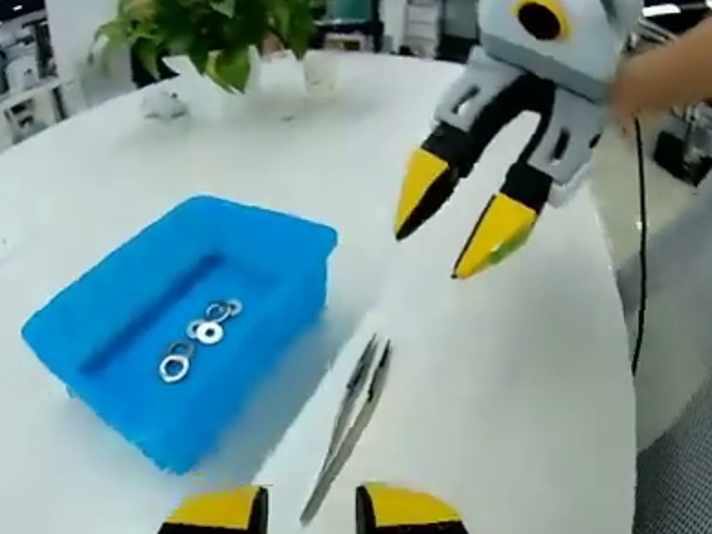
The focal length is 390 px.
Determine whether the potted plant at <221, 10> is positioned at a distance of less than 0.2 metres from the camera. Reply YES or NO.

NO

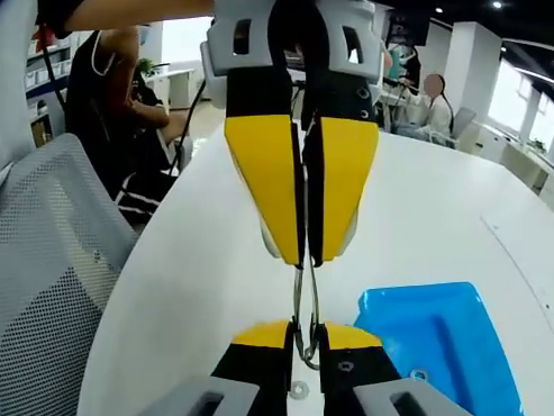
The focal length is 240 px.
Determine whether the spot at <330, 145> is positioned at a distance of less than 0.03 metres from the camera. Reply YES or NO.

NO

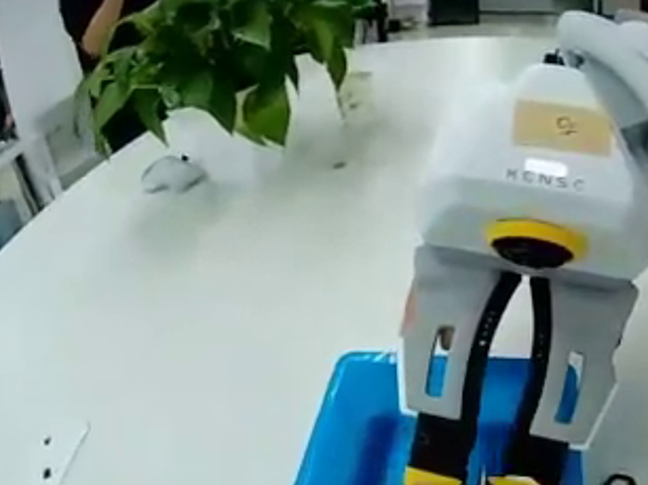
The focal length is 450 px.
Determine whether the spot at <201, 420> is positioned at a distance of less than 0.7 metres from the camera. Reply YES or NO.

YES

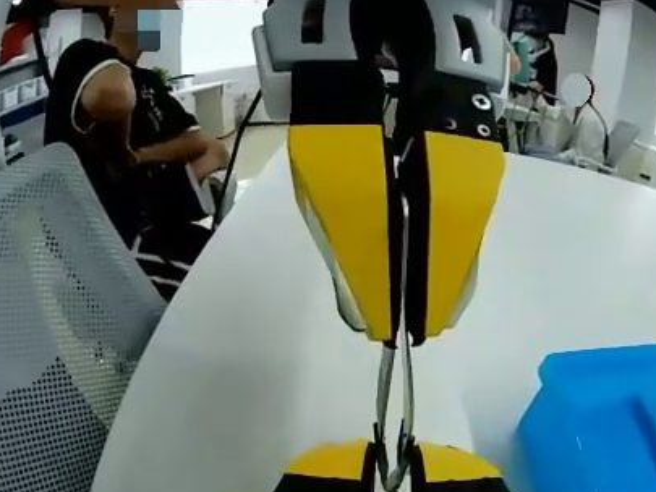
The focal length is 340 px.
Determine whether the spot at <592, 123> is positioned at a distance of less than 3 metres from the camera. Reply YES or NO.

YES

